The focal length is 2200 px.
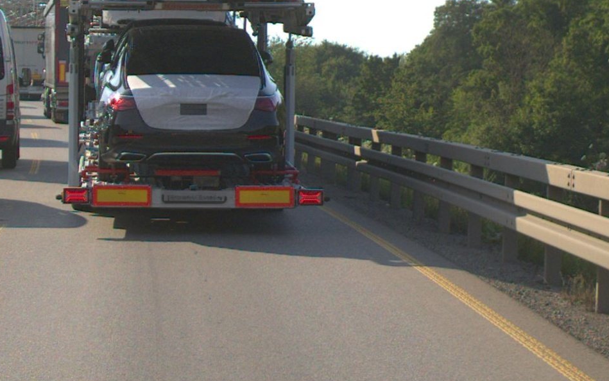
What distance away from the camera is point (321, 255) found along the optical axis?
19.0 m

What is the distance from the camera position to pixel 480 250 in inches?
802

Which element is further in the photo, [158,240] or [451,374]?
[158,240]

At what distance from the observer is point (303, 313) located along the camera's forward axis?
14.4 m

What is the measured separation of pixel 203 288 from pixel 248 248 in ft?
11.8

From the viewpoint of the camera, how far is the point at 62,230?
21437 millimetres

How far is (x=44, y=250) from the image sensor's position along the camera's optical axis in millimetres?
19297

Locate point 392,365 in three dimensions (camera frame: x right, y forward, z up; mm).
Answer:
(479, 12084, -946)

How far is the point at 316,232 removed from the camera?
21367 mm

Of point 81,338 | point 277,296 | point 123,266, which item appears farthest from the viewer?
point 123,266

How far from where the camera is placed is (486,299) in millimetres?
15492

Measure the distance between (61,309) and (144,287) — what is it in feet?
5.17

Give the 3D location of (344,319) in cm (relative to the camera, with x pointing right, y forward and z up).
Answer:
(25, 1421, -82)

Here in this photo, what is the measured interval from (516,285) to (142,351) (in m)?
4.95

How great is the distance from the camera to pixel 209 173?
73.7 feet

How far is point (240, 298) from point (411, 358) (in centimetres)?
329

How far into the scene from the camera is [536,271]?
18033mm

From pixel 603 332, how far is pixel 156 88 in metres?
7.76

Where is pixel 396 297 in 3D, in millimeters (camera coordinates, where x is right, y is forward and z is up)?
(647, 15611, -752)

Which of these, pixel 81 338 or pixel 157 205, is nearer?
pixel 81 338

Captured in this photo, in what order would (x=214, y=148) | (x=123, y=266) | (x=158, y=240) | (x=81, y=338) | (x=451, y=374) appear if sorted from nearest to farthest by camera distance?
(x=451, y=374), (x=81, y=338), (x=123, y=266), (x=158, y=240), (x=214, y=148)

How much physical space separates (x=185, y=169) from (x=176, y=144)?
1668mm

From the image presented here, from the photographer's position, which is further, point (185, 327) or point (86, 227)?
point (86, 227)
